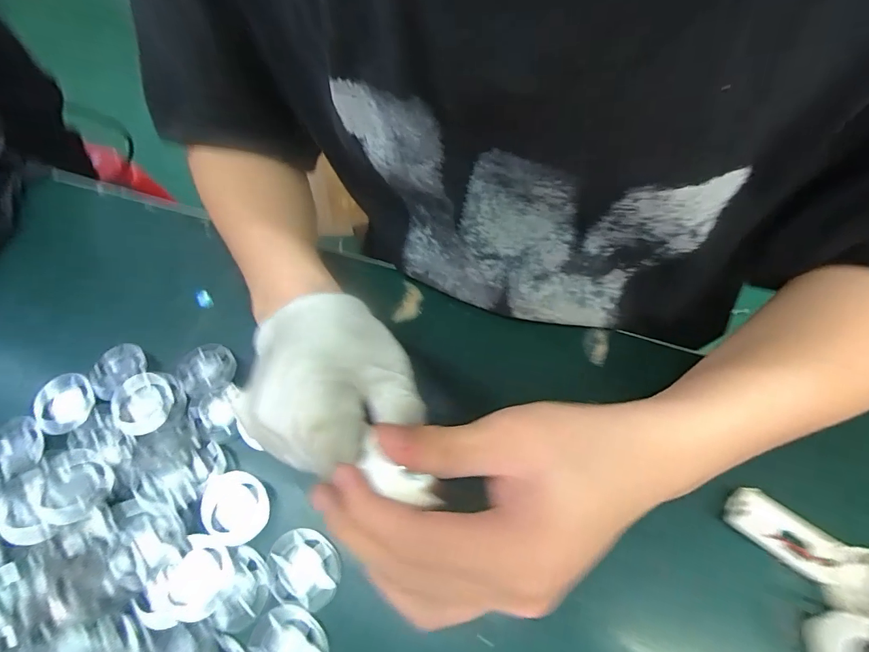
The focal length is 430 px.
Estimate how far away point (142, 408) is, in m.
0.300
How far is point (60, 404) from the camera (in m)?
0.304
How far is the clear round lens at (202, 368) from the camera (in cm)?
31.6
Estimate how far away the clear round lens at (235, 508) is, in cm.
27.0
